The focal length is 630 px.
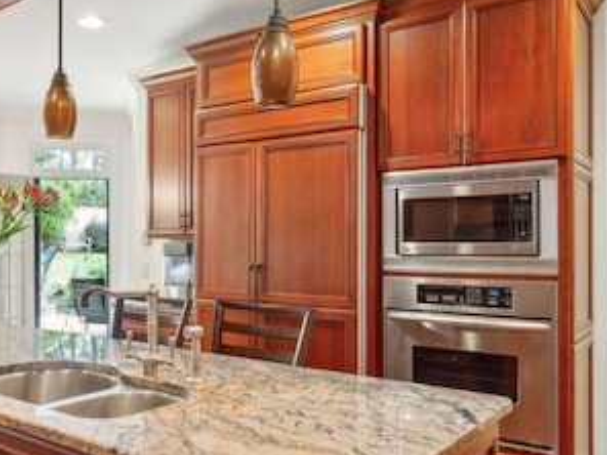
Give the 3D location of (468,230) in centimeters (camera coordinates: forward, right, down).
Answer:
(302, 72, 2)

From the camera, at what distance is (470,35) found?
302 cm

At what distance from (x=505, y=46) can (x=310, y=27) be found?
941 mm

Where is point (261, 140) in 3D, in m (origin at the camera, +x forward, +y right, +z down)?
(3.38, -0.24, -0.46)

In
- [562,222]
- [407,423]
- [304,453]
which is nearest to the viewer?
[304,453]

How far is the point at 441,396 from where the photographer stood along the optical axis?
1.83 meters

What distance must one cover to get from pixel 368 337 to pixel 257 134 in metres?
1.20

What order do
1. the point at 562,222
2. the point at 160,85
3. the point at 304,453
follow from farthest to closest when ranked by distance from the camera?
1. the point at 160,85
2. the point at 562,222
3. the point at 304,453

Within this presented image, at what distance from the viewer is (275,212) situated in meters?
3.32

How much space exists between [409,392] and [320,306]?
132 cm

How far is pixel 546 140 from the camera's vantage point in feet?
9.40

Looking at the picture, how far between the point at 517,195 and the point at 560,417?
95cm

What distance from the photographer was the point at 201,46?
357 cm

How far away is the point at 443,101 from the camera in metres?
3.08

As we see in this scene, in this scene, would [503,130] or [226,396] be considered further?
[503,130]

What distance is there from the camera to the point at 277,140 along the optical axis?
10.9 feet

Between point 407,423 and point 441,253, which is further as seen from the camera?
point 441,253

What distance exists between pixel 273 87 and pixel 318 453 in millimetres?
875

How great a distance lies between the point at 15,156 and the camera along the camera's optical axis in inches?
232

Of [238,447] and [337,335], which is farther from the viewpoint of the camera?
[337,335]

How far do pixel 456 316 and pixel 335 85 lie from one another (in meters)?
1.26

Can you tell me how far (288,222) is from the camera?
329 cm

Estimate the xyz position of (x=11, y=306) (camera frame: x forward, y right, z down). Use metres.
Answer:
(5.72, -2.84, 0.77)
